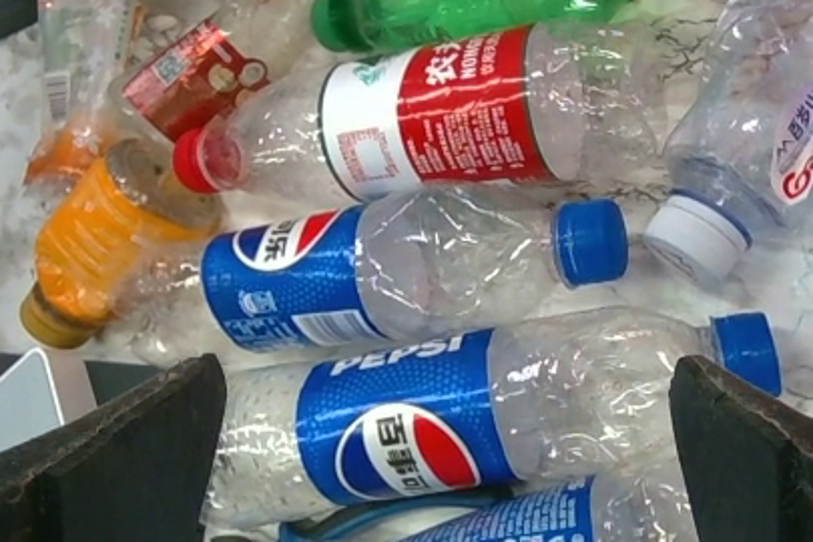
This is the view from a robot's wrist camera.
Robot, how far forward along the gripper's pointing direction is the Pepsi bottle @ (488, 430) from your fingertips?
2.0 in
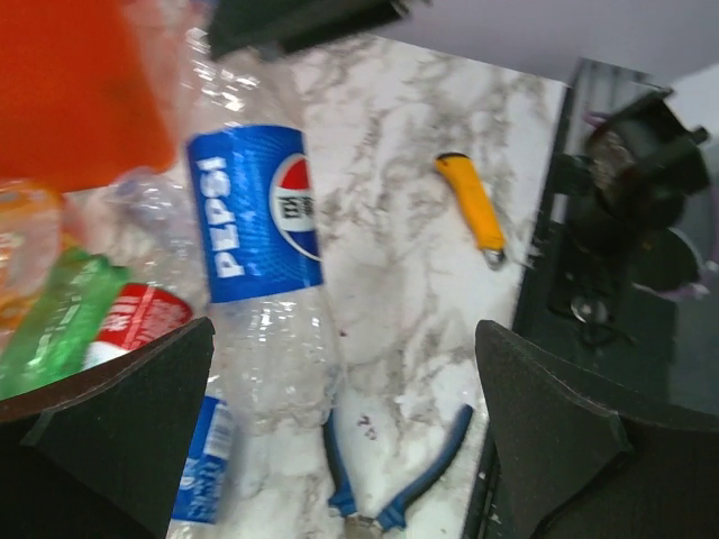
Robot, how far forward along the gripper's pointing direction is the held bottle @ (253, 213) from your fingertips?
2.6 in
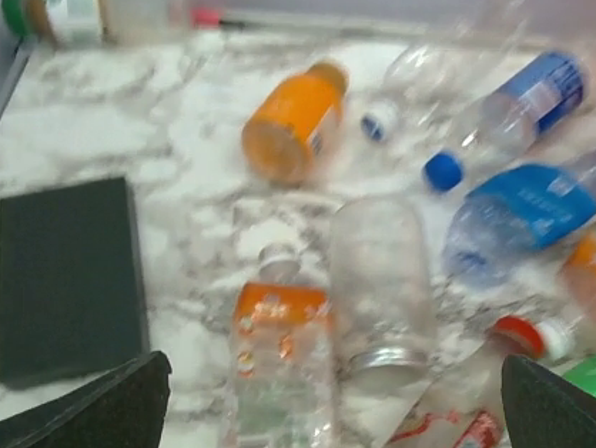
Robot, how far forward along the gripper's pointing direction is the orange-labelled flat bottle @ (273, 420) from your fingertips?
3.5 in
